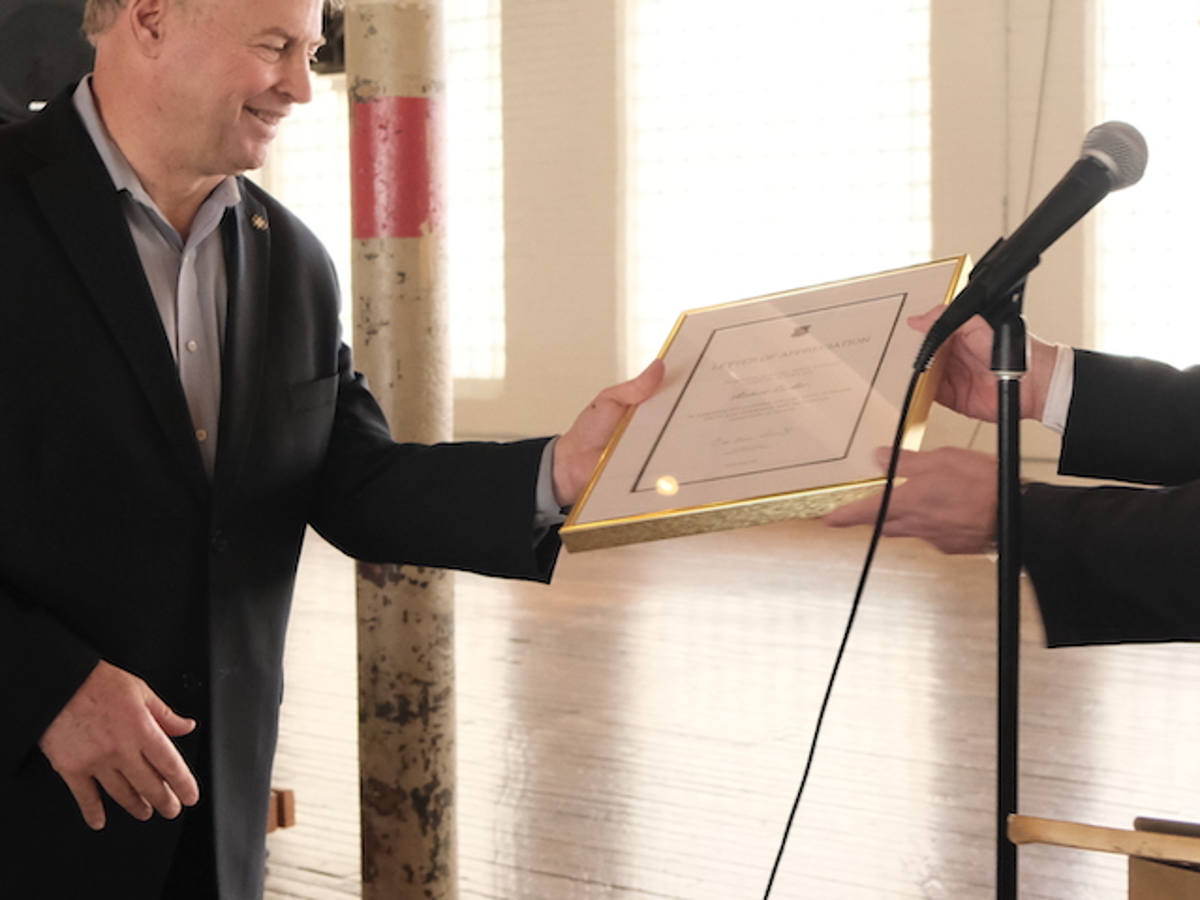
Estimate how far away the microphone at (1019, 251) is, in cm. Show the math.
Edge pixels: (916, 358), (1148, 148)
True size across the line of sight ≈ 27.5 cm
Size in pixels = √((1148 − 916)² + (358 − 148)²) = 313 px
Focal length ≈ 1840 px
Distance from the camera = focal length × true size ÷ size in pixels = 1840 × 27.5 ÷ 313 = 161.7 cm
